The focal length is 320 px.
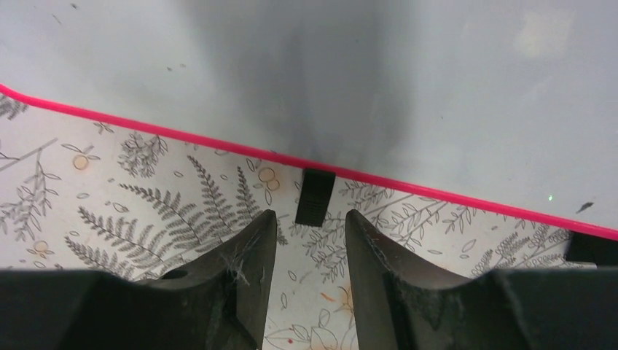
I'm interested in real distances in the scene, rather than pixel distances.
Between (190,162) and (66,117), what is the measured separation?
2.94 inches

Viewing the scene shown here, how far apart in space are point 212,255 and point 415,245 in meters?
0.116

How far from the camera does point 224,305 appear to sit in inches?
2.45

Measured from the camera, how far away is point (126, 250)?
0.178m

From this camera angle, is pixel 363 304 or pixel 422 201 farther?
pixel 422 201

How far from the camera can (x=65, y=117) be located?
17.4 centimetres

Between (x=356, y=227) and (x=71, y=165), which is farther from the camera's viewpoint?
(x=71, y=165)

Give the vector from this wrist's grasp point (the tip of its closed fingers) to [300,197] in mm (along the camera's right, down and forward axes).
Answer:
(-5, -9, 17)

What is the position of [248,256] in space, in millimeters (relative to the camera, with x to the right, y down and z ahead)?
(-18, 22, 89)

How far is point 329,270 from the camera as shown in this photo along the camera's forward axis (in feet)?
0.567

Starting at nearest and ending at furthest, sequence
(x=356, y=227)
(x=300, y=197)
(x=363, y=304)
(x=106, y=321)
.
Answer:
(x=106, y=321), (x=363, y=304), (x=356, y=227), (x=300, y=197)

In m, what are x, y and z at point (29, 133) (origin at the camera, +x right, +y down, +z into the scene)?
(-0.159, -0.025, 0.176)

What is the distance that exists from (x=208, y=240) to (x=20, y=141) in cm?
12.1

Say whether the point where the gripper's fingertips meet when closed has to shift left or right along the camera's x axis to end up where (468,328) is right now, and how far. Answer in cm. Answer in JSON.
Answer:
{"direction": "right", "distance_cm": 2.0}

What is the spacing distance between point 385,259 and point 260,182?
0.327ft

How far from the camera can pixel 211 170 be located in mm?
172

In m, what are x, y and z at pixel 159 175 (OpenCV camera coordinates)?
(-0.084, -0.002, 0.174)

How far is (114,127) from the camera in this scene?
17.3 cm

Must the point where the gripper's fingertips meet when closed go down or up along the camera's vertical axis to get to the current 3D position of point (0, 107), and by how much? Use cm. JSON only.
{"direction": "up", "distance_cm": 5.8}

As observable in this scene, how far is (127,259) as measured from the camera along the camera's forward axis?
0.179m

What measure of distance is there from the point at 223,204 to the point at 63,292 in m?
0.142

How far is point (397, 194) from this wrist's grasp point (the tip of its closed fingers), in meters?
0.052

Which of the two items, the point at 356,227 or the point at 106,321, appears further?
the point at 356,227

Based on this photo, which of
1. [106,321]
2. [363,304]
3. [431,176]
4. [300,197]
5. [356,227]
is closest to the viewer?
[106,321]

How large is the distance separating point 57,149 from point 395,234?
194 mm

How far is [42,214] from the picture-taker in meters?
0.179

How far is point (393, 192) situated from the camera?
16.9cm
